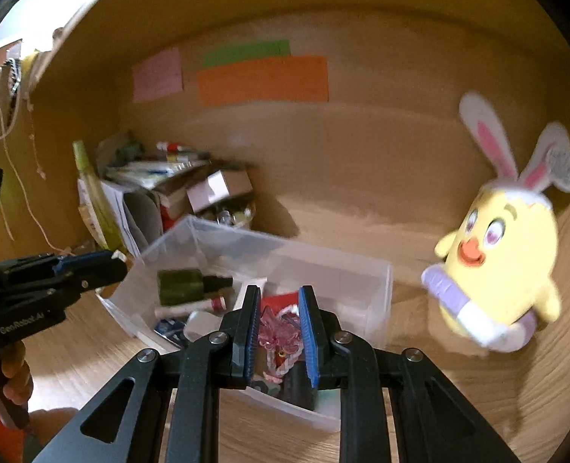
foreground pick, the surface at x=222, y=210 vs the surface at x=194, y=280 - The surface at x=194, y=280.
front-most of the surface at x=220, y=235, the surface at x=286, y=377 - The surface at x=286, y=377.
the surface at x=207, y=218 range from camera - 32.5 centimetres.
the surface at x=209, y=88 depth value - 30.0 centimetres.
